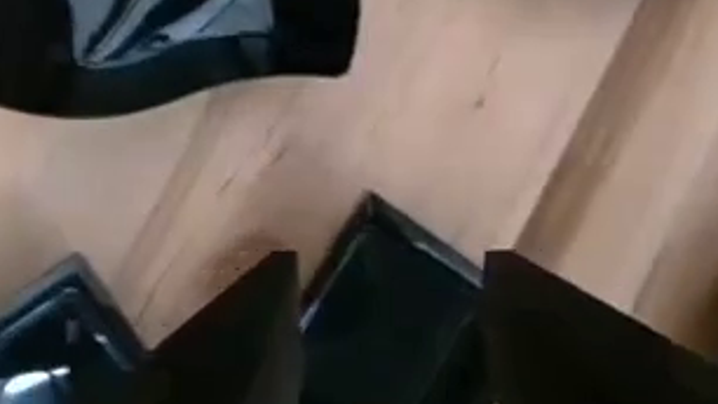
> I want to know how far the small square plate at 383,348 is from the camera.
approx. 21 cm
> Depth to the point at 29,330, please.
approx. 18 cm
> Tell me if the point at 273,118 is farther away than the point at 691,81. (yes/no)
no
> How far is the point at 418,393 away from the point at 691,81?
approx. 13 cm
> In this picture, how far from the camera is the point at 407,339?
approx. 21 cm
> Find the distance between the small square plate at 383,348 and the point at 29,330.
approx. 9 cm
